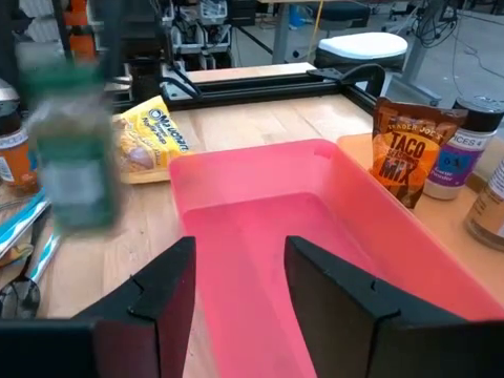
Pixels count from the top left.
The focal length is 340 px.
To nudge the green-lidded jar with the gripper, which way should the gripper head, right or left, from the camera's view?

left

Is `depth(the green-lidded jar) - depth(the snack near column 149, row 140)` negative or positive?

negative

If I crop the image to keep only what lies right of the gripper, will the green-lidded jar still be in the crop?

no

